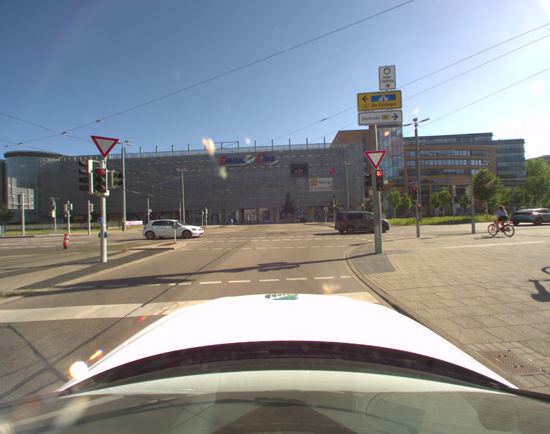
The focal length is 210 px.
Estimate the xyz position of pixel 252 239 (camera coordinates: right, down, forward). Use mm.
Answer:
(-1766, 1555, 13789)

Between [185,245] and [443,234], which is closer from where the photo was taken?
[185,245]

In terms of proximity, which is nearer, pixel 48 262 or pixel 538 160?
pixel 48 262

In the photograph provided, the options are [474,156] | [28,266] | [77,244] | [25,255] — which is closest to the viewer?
[28,266]

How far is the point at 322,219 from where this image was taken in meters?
63.6

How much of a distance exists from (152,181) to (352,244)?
78.4m

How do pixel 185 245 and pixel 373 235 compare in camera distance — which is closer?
pixel 185 245

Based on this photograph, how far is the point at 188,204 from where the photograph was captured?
212ft

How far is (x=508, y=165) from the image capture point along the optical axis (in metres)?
73.3

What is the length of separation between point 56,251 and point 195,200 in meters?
56.6

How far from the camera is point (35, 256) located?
8.78 metres

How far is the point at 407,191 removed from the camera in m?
66.5

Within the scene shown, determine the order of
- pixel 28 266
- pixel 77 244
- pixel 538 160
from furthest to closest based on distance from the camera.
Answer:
pixel 538 160 > pixel 77 244 > pixel 28 266

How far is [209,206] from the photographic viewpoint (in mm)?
64175

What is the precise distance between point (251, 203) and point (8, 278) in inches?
2291

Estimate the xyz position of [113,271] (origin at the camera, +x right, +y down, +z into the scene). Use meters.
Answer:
(-4.68, 1.56, 5.83)

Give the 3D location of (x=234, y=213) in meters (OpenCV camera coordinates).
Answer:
(-13.88, -0.70, 64.11)

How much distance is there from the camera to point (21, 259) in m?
8.03

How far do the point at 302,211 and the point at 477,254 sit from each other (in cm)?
5644

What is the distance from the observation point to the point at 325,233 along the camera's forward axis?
17.0 m

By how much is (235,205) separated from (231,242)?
5271 centimetres

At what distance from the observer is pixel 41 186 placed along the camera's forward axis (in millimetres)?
67038

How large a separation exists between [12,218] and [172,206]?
41.5 m
